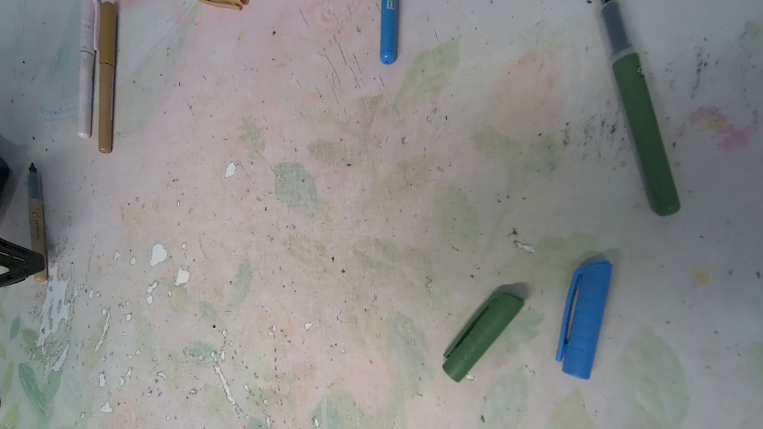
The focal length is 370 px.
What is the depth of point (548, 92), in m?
0.217
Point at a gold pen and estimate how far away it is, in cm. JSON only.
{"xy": [107, 14], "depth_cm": 36.6}
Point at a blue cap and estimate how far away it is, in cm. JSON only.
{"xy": [580, 326], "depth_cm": 19.5}
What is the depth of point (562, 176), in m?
0.212
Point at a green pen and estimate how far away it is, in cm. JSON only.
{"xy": [636, 99], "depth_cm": 19.3}
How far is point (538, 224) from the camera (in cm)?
21.6
